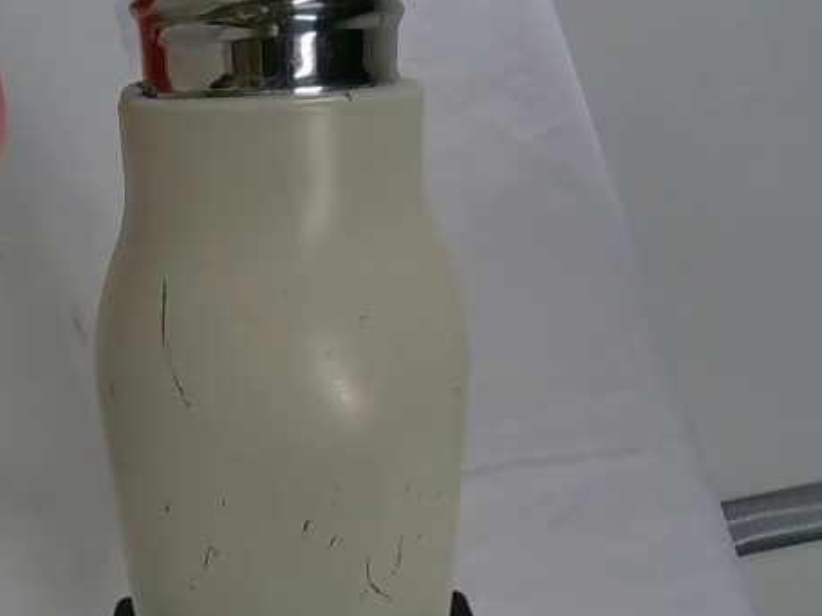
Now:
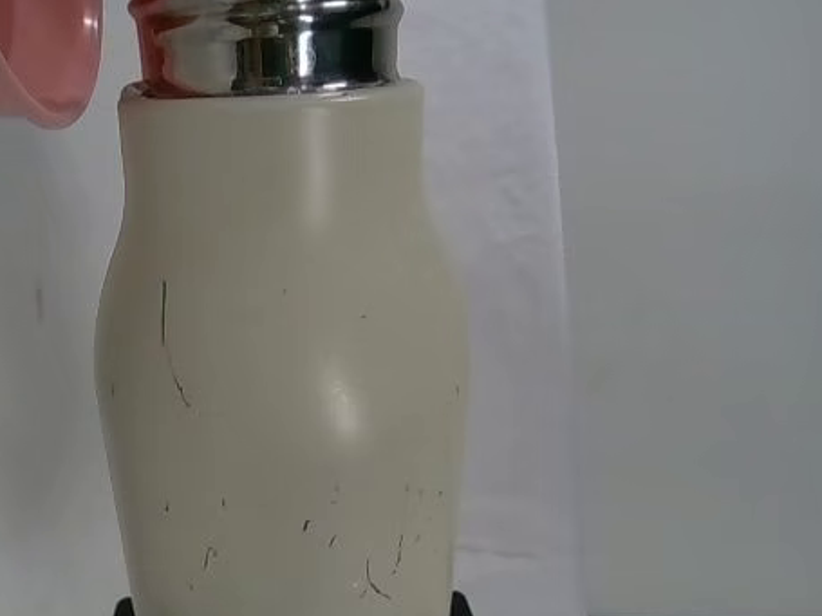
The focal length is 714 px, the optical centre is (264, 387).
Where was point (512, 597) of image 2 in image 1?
[617, 498]
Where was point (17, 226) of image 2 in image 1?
[37, 263]
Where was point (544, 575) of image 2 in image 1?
[647, 470]
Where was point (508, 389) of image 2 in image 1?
[567, 292]
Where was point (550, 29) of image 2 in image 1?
out of view
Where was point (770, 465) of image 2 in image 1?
out of view
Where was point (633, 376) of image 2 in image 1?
[711, 244]
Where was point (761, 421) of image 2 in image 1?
out of view
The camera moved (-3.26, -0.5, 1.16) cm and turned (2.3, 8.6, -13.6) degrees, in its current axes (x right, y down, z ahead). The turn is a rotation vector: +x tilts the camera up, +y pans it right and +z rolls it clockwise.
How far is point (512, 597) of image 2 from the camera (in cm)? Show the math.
In image 1: (617, 498)
Lens distortion: small
Without the rotation = (617, 498) rotated by (-2.3, -8.6, 13.6) degrees = (459, 584)
Parallax in x = 459 - 512 = -53 px
Pixels from centre = 459 - 264 = 195 px
Depth = (focal length × move right - pixels from centre × move ahead) / parallax = (714 × (-3.26) - 195 × 1.16) / (-53) = (-2327.64 - 226.2) / (-53) = -2553.84 / (-53) = 48.2 cm
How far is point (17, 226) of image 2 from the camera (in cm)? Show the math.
In image 1: (37, 263)
Lens distortion: small
Without the rotation = (37, 263) rotated by (-2.3, -8.6, 13.6) degrees = (-49, 220)
Parallax in x = -49 - 17 = -66 px
Pixels from centre = -49 - 264 = -313 px
Depth = (focal length × move right - pixels from centre × move ahead) / parallax = (714 × (-3.26) - (-313) × 1.16) / (-66) = (-2327.64 - (-363.08)) / (-66) = -1964.56 / (-66) = 29.8 cm
